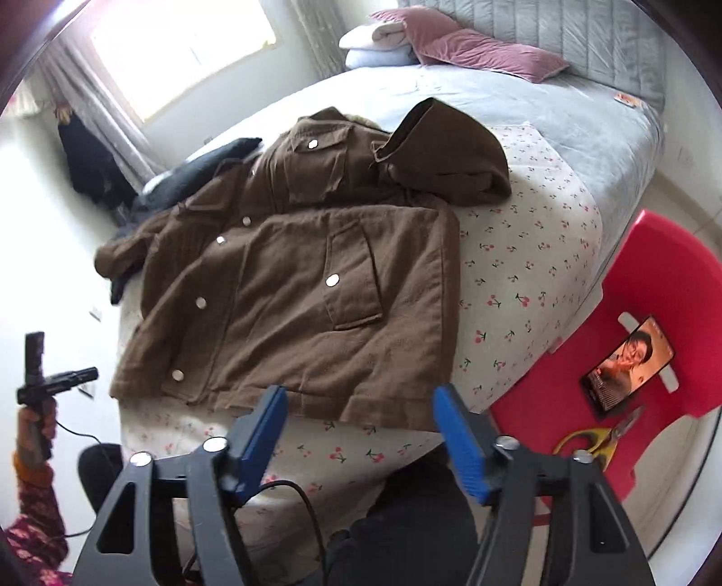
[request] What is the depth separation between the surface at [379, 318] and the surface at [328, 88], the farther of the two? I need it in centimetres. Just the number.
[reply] 75.7
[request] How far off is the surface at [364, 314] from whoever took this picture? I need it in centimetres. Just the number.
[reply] 26.0
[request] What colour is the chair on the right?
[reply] Red
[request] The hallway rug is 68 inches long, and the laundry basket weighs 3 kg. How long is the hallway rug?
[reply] 68 inches
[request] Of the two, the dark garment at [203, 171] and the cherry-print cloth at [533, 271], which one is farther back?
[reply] dark garment
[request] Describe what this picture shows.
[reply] A brown jacket with metal buttons is spread out on a bed in front of an open gripper, with a phone and scissors on a red chair to the right.
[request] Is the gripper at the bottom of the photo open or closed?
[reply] Open
